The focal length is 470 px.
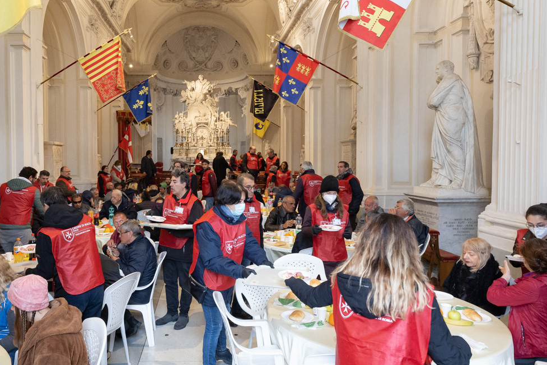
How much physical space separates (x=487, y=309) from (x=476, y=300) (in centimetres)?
16

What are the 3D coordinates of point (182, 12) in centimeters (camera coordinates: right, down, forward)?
(-507, -931, 2508)

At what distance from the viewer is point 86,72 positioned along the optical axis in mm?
9669

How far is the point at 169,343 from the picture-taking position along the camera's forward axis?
4.93 meters

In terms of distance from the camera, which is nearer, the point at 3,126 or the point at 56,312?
the point at 56,312

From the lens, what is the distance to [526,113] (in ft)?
17.2

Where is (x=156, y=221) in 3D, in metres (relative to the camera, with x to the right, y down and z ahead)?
(-1.73, 0.56, 6.68)

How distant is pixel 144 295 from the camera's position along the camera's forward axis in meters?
4.88

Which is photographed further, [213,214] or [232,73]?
[232,73]

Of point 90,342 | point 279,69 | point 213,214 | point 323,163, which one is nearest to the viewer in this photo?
point 90,342

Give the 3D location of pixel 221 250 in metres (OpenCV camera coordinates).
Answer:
(-0.43, 0.55, 3.75)

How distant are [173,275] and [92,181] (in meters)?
9.44

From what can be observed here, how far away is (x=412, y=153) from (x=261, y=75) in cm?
1705

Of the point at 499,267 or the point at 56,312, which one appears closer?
the point at 56,312

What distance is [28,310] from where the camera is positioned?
2.46 metres

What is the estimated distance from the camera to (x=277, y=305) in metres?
3.57

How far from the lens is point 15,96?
8.36 meters

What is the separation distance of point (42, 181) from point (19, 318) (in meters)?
6.16

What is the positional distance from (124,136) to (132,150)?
472 cm

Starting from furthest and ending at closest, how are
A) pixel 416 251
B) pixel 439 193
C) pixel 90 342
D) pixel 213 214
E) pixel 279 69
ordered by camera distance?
pixel 279 69 > pixel 439 193 > pixel 213 214 > pixel 90 342 > pixel 416 251

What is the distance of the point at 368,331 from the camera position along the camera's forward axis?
210 centimetres

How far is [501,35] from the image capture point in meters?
5.63

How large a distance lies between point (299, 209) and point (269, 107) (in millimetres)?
9281
